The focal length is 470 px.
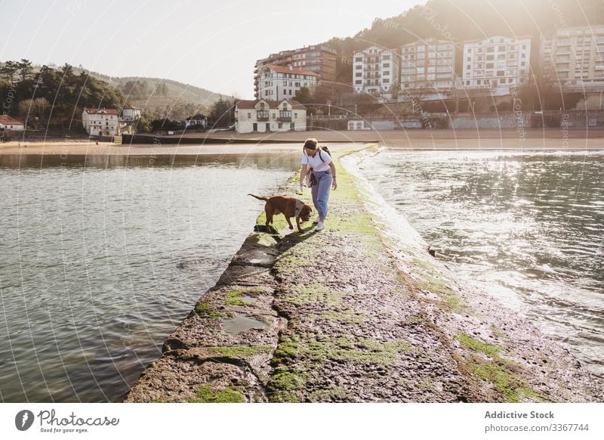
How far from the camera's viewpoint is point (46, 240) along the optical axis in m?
12.6

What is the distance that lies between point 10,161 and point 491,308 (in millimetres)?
48222

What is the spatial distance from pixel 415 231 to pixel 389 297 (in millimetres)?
7012

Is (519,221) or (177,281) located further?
(519,221)

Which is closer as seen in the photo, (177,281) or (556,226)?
(177,281)

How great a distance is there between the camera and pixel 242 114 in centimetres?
7894

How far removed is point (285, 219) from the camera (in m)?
12.3

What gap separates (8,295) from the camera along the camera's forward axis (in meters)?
8.58

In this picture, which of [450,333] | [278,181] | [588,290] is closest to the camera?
[450,333]

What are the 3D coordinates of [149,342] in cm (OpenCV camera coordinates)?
(-214, 171, 657)

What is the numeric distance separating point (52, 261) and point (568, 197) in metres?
19.2

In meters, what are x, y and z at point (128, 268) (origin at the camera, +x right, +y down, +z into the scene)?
(-3.72, 1.05, 10.12)

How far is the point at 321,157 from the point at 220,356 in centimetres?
618

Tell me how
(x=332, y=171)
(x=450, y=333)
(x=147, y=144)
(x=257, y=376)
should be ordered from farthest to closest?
1. (x=147, y=144)
2. (x=332, y=171)
3. (x=450, y=333)
4. (x=257, y=376)

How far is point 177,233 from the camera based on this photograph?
520 inches

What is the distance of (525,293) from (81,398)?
7335 mm

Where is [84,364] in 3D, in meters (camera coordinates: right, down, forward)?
(-2.77, 1.84, 6.00)

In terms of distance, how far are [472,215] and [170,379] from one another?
13.6 meters

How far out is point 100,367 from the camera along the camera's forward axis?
5.90 m

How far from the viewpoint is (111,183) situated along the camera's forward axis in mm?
26125

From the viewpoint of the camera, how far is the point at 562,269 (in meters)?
9.92

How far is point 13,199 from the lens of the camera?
19656 millimetres
